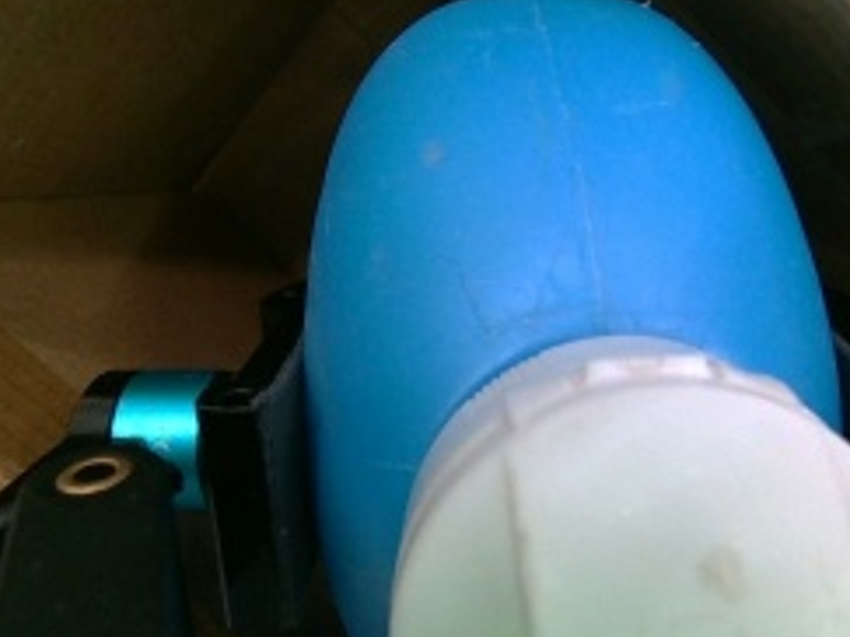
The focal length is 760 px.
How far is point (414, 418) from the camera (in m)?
0.08
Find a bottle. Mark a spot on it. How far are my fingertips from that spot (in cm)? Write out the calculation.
Where the fingertips would meet: at (551, 365), depth ≈ 11.4 cm
Bottle: at (617, 540), depth ≈ 5.4 cm
Ahead = object depth - fingertip depth = 5.4 - 11.4 = -6.0 cm
Right of the fingertips ≈ 0.0 cm
Down from the fingertips ≈ 0.9 cm
Straight-line distance = sqrt(ahead^2 + right^2 + down^2) = sqrt((-6.0)^2 + 0.0^2 + 0.9^2) = 6.1 cm
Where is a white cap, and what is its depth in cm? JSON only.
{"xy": [659, 582], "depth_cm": 5.2}
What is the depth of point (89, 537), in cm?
6.3
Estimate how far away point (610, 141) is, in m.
0.08
